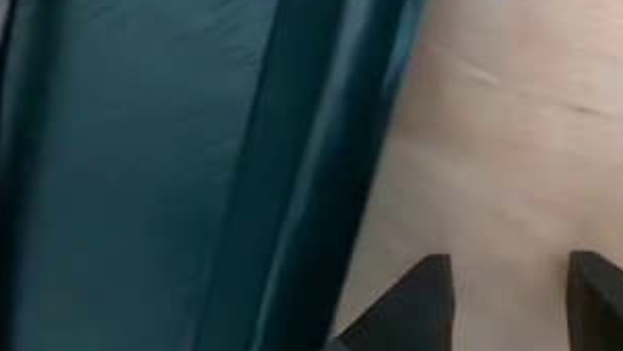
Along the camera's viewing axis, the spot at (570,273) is 94 mm out.
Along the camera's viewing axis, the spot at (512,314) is 98 mm out.
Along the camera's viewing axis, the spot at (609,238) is 92 mm out.
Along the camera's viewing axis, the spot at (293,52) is 101 mm out.
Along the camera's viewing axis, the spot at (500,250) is 97 mm out.
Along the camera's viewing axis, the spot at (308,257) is 105 mm out.
